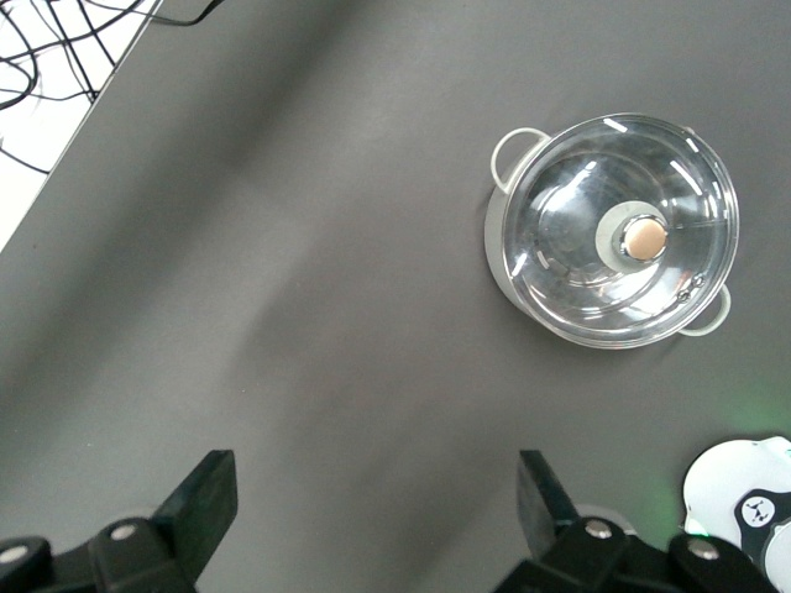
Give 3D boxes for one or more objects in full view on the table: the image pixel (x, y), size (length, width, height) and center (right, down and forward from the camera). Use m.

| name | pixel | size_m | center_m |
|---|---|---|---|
| white pot with glass lid | [609, 231] | [0.331, 0.232, 0.189] | [0.269, -0.065, 0.520] |

